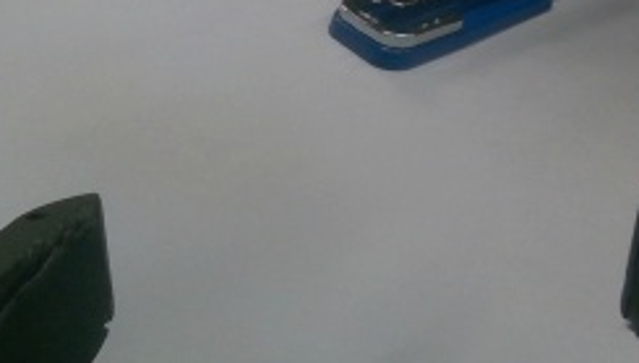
The stapler seen at (460, 1) or the spot at (22, 163), farther from camera?
A. the stapler seen at (460, 1)
B. the spot at (22, 163)
Answer: A
Give the depth of the spot at (528, 202) relative to the camera.
A. 22 cm
B. 45 cm
C. 92 cm
Answer: A
The spot at (515, 272) — depth?
A. 33 cm
B. 11 cm
C. 19 cm
Answer: C
Find the real distance, not the image one, between the stapler seen at (460, 1) and the spot at (189, 90).
A. 30 cm
B. 8 cm
C. 15 cm
Answer: C
